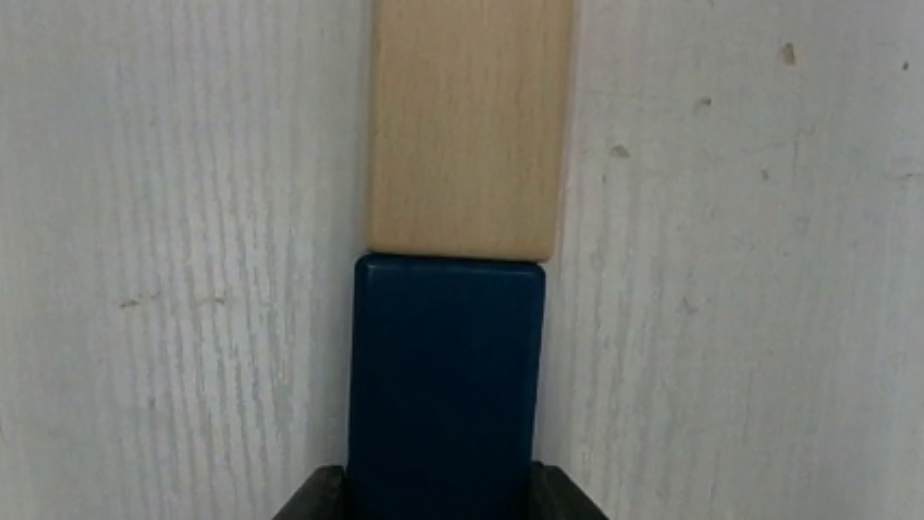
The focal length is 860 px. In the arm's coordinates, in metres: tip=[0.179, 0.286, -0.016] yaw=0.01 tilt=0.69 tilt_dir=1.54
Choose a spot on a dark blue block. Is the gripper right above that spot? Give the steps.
Dark blue block: pixel (438, 457)
Spot straight below the gripper: (442, 464)
Offset right in the picture ≈ -0.001 m
Offset up in the picture ≈ 0.005 m
Picture right, in the arm's axes = (cos(yaw), sin(yaw)) = (cos(0.01), sin(0.01)) = (1.000, 0.010)
Picture up, in the arm's axes = (-sin(yaw), cos(yaw)) = (-0.010, 1.000)
Move = offset right × picture right + offset up × picture up = -0.001 × (1.000, 0.010) + 0.005 × (-0.010, 1.000) = (-0.001, 0.005) m
Target = tip + move = (0.179, 0.286) + (-0.001, 0.005) = (0.178, 0.291) m
Length of the move = √((-0.001)² + 0.005²) = 0.005 m
Lined up (within 0.02 m)? 0.005 < 0.02, so yes
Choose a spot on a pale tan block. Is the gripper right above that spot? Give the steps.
Pale tan block: pixel (472, 46)
Spot straight below the gripper: (442, 464)
Offset right in the picture ≈ 0.005 m
Offset up in the picture ≈ 0.068 m
Picture right, in the arm's axes = (cos(yaw), sin(yaw)) = (cos(0.01), sin(0.01)) = (1.000, 0.010)
Picture up, in the arm's axes = (-sin(yaw), cos(yaw)) = (-0.010, 1.000)
Move = offset right × picture right + offset up × picture up = 0.005 × (1.000, 0.010) + 0.068 × (-0.010, 1.000) = (0.004, 0.068) m
Target = tip + move = (0.179, 0.286) + (0.004, 0.068) = (0.183, 0.354) m
Length of the move = √(0.004² + 0.068²) = 0.068 m
Lined up (within 0.02 m)? 0.068 ≥ 0.02, so no
